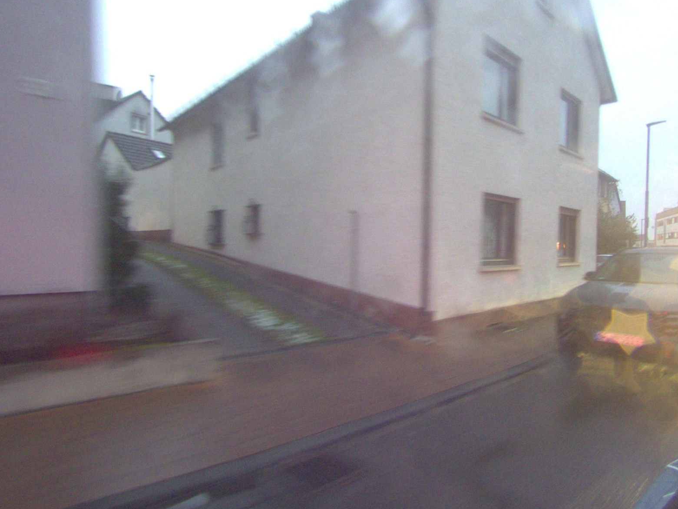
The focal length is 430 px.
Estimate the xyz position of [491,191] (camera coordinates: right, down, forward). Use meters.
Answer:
(2.88, -1.13, 8.16)

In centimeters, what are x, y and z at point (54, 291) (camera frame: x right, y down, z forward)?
(-280, 35, 422)

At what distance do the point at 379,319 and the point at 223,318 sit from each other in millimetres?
2628

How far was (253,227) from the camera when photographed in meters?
12.1

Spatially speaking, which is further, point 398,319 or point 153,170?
point 153,170

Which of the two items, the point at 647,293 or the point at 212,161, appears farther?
the point at 212,161

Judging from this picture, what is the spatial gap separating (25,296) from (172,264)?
23.0ft

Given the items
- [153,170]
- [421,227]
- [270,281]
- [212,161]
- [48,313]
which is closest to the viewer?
[48,313]

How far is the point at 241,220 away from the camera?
12447 millimetres

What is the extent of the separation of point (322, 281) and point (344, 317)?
6.17 feet

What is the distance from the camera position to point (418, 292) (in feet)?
23.7

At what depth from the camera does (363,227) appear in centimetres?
828

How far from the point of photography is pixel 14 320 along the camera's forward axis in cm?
353

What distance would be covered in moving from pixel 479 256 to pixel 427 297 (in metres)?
1.49

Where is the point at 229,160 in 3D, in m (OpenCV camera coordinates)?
(-3.33, -2.74, 13.01)

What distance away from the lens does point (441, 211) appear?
6.95 meters

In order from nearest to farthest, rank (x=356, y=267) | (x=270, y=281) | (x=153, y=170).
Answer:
(x=356, y=267)
(x=270, y=281)
(x=153, y=170)

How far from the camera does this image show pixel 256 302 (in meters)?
7.96

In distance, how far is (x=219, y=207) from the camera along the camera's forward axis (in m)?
13.7

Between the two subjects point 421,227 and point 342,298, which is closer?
point 421,227

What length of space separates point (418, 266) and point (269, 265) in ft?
16.7

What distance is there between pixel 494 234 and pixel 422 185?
2.54 m

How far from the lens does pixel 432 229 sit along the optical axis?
22.8 feet
